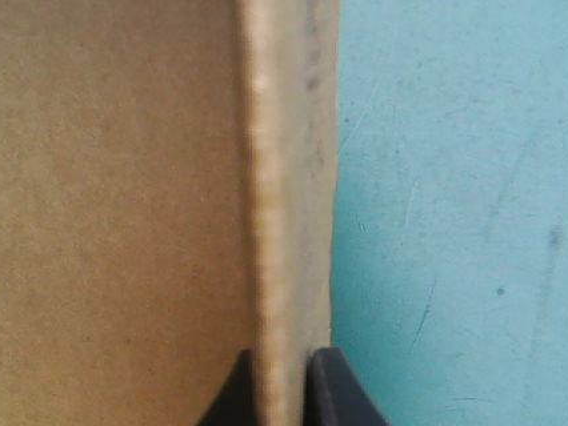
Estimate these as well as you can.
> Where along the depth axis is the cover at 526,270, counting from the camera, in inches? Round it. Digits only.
13
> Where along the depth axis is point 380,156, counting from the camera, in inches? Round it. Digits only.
13
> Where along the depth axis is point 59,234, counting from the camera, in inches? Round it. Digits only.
7
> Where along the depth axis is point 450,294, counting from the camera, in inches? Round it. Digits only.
13
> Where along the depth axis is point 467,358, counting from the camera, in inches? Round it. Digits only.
13
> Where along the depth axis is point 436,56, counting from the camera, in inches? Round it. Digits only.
14
